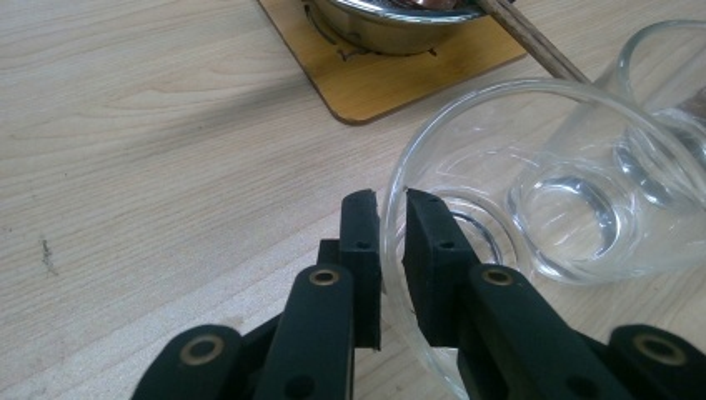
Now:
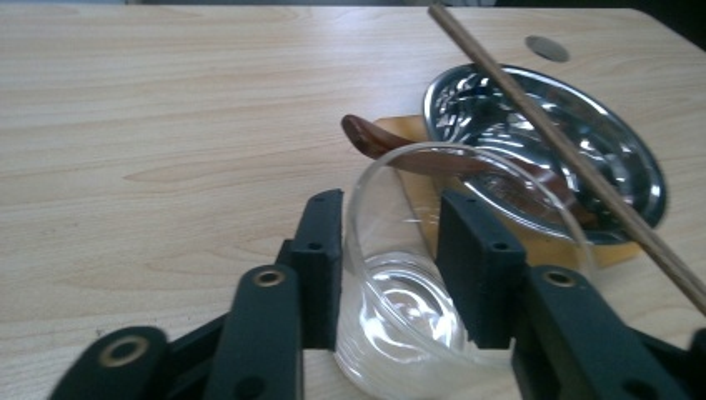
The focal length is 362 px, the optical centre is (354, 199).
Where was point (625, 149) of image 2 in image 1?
out of view
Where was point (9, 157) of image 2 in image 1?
out of view
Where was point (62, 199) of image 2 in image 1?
out of view
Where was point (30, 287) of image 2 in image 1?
out of view
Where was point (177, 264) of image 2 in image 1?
[45, 131]
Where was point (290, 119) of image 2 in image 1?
out of view
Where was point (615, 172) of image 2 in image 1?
out of view
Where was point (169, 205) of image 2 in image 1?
[24, 79]
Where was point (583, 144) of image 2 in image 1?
out of view
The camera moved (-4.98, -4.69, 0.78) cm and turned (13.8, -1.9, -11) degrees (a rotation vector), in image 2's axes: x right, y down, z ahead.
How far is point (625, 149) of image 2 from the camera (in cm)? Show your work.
In image 1: out of view, so can't triangulate
Depth ≈ 21.0 cm
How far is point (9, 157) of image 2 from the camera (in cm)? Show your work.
In image 1: out of view, so can't triangulate
Depth ≈ 18.6 cm
